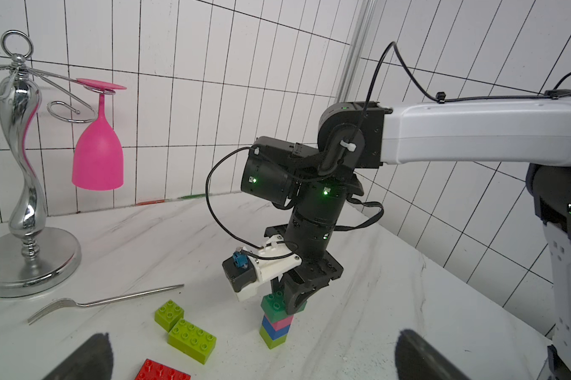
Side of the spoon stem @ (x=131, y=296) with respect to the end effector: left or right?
left
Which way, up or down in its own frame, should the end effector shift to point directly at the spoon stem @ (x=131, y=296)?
down
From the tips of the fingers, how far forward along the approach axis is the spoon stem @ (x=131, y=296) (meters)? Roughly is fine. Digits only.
0.27
